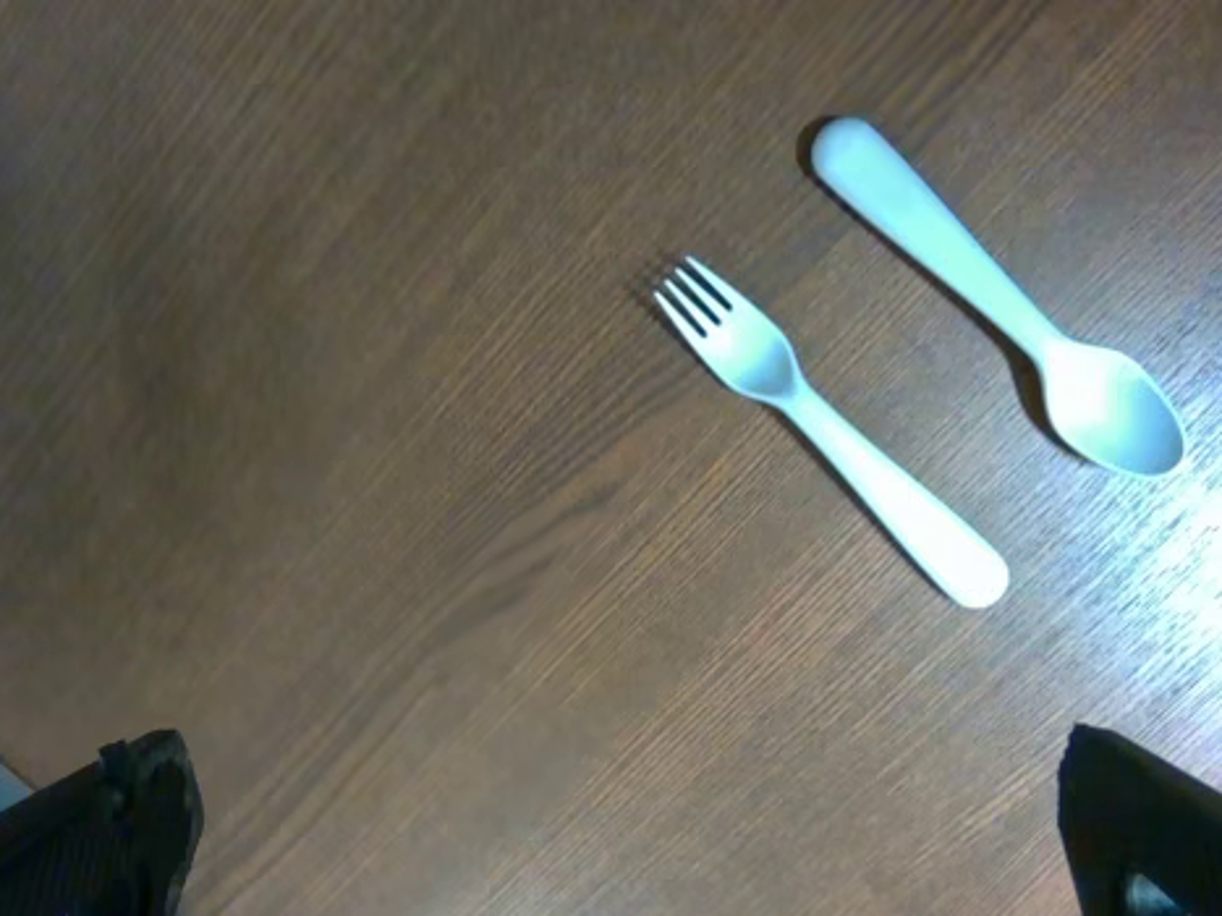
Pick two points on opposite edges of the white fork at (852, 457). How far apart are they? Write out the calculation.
Physical span ≈ 16.1 cm
Opposite edges: (669, 274), (995, 600)
Span in the image = √((995 - 669)² + (600 - 274)²) = 461 px
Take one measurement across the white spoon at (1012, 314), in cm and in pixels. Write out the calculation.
Physical span ≈ 16.1 cm
Opposite edges: (825, 126), (1167, 469)
Span in the image = √((1167 - 825)² + (469 - 126)²) = 484 px
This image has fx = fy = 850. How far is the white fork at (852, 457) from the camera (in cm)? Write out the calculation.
Distance from the camera = focal length · physical span / span in the image = 850 · 16.1 / 461 = 29.7 cm
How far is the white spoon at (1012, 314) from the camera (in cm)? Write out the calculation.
Distance from the camera = focal length · physical span / span in the image = 850 · 16.1 / 484 = 28.3 cm
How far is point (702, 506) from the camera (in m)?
0.306
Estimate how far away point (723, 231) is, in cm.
29.1
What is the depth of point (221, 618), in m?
0.329
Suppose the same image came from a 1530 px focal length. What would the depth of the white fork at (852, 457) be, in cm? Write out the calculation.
Distance from the camera = focal length · physical span / span in the image = 1530 · 16.1 / 461 = 53.4 cm
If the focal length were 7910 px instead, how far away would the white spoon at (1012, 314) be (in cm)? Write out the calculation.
Distance from the camera = focal length · physical span / span in the image = 7910 · 16.1 / 484 = 263.1 cm
